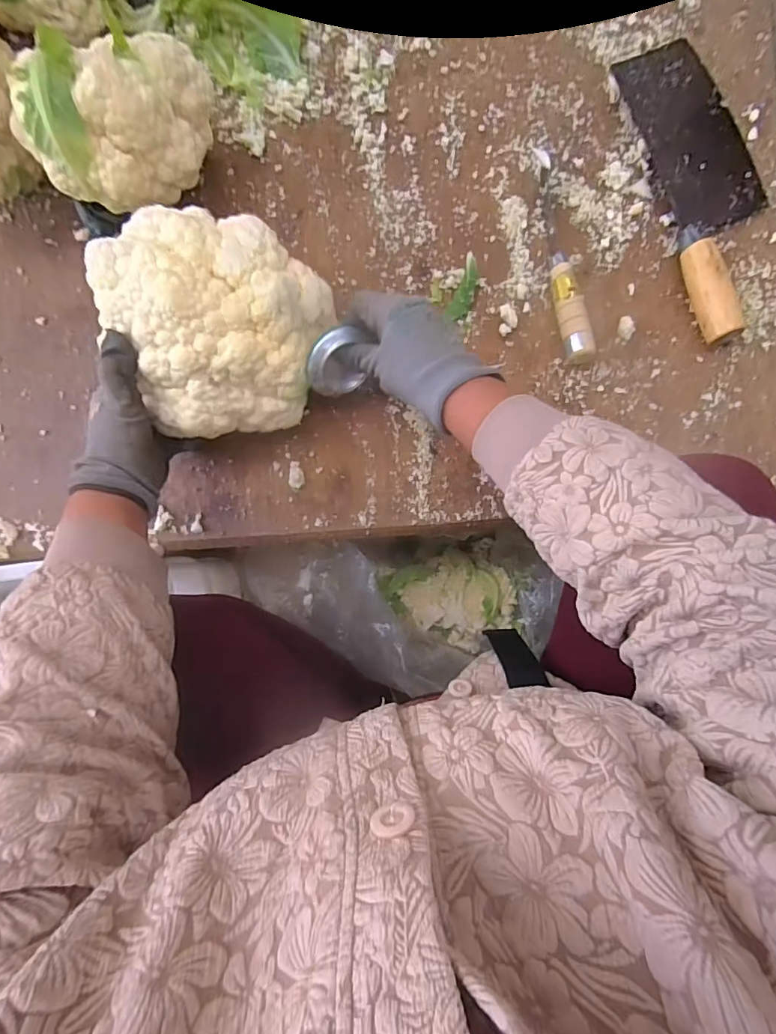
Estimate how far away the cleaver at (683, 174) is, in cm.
41.6
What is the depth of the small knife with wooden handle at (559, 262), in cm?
43.2
